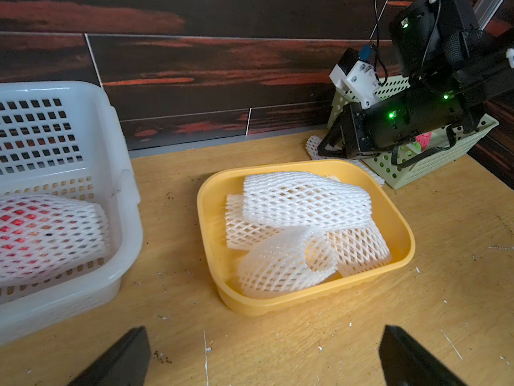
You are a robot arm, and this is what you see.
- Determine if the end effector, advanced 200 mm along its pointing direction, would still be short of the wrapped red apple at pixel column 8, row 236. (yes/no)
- no
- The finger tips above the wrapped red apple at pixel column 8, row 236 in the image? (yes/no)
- no
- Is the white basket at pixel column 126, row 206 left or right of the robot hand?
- left
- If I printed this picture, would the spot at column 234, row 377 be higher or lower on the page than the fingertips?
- lower
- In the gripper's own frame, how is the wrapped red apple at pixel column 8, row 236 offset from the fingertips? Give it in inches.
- left by 8.2 in, down by 1.2 in and forward by 4.2 in
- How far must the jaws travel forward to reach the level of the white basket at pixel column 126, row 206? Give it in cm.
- 11.8 cm
